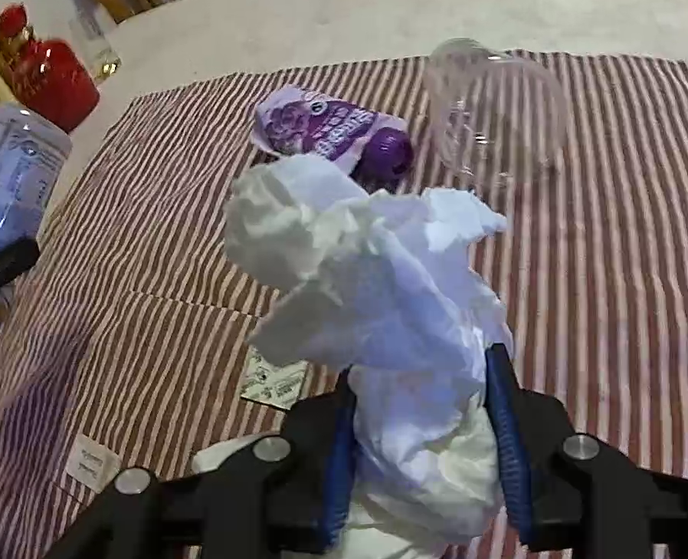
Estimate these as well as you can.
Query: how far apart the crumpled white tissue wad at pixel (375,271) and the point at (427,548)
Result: 2.5 inches.
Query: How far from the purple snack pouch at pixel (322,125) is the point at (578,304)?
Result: 7.5 inches.
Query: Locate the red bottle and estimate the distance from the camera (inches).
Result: (54,79), 18.6 inches
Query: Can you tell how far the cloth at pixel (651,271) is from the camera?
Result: 7.5 inches.
